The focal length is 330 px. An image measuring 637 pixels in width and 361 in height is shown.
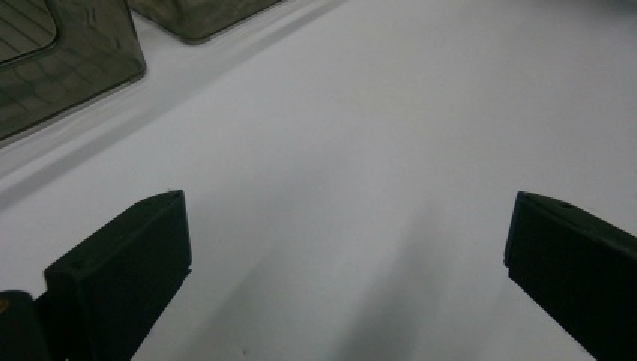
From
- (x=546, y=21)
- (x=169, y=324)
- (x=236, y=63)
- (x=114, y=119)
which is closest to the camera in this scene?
(x=169, y=324)

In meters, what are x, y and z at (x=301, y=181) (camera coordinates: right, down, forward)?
(-0.008, 0.000, 0.155)

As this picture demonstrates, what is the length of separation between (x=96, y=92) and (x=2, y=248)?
83 millimetres

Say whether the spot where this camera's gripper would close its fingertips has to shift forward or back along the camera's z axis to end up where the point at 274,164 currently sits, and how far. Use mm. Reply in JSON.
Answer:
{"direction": "forward", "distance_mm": 45}

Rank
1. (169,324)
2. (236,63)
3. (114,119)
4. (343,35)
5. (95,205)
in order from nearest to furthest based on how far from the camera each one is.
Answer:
(169,324) < (95,205) < (114,119) < (236,63) < (343,35)

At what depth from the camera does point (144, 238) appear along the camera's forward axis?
0.215ft

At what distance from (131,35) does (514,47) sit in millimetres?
268

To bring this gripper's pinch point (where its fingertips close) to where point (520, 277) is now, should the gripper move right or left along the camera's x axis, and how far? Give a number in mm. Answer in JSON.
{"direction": "right", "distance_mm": 41}

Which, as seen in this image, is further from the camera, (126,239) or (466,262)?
(466,262)

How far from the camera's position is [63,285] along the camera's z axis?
5.1cm

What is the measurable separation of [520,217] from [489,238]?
0.076 m

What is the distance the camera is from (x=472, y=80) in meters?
0.222

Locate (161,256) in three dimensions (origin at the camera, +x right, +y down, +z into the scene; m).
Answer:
(-0.034, 0.017, 0.071)

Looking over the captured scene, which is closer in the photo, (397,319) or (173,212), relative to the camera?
(173,212)

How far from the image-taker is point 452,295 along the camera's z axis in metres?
0.131

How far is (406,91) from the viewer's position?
0.205 metres

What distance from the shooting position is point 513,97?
0.710 feet

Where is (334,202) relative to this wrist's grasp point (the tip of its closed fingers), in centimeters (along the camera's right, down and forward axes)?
(-0.2, 0.2, 3.7)

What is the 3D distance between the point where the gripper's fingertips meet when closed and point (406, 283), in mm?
46

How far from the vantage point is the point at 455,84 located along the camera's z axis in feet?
0.710

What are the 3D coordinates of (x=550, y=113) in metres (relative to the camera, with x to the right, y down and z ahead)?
(0.151, -0.044, 0.211)

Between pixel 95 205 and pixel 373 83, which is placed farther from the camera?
pixel 373 83

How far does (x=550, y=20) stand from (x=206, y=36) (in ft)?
0.988

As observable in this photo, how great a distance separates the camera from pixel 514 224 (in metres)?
0.082

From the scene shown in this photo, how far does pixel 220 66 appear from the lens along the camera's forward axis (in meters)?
0.196

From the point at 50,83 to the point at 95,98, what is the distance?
0.072ft

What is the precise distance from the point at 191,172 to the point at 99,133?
2.02 inches
